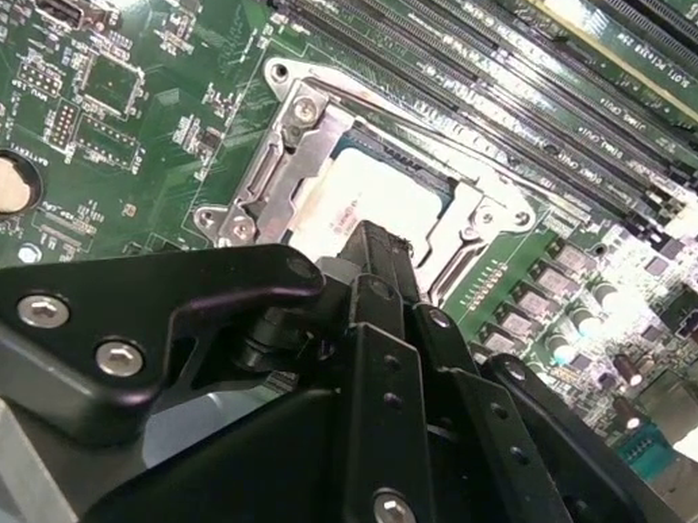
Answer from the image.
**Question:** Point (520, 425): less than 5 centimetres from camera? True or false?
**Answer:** false

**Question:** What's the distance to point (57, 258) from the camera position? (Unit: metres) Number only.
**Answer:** 0.199

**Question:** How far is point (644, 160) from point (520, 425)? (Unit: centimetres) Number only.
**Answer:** 12.5

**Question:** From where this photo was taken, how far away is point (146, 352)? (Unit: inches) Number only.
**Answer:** 2.8

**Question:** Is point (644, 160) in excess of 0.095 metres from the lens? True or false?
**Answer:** true

